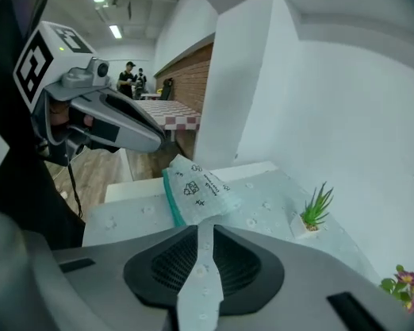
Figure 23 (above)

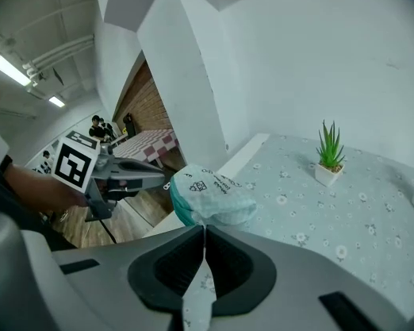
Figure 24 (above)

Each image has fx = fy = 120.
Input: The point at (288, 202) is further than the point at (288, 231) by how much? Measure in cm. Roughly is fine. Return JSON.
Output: {"estimate_cm": 4}
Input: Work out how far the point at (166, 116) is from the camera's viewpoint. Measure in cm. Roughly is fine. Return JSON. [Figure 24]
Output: {"estimate_cm": 109}
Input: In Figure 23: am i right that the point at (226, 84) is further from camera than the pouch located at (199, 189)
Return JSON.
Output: {"estimate": true}
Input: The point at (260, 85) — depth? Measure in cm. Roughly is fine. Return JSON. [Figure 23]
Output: {"estimate_cm": 36}
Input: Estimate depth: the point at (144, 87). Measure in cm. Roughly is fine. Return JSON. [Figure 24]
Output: {"estimate_cm": 104}
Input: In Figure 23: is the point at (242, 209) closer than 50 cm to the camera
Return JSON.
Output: {"estimate": true}
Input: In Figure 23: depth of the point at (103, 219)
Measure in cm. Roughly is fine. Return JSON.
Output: {"estimate_cm": 18}
